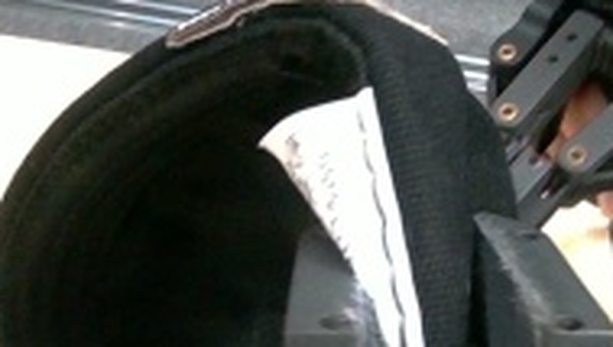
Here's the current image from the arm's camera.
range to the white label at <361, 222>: 9.0 centimetres.
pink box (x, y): Not found.
